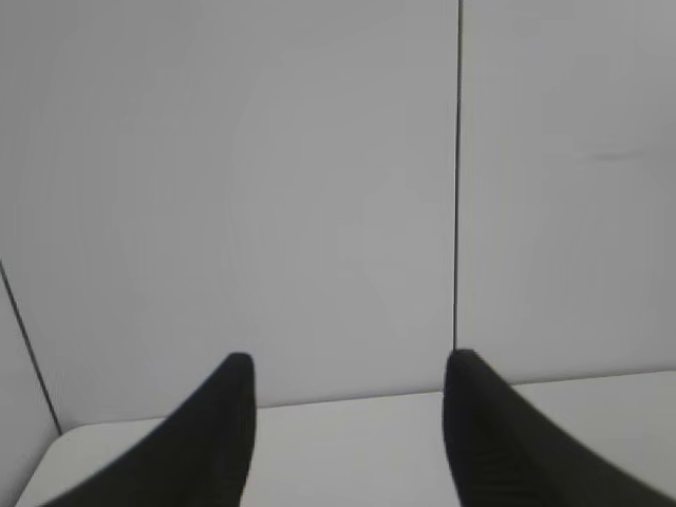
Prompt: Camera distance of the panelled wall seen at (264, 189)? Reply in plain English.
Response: In camera coordinates, the panelled wall seen at (264, 189) has a depth of 45.8 centimeters.

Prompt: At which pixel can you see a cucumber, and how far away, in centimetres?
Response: I can't tell, because I don't see any cucumber.

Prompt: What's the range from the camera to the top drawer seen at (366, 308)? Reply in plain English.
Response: I can't answer that: there isn't a top drawer in the photo.

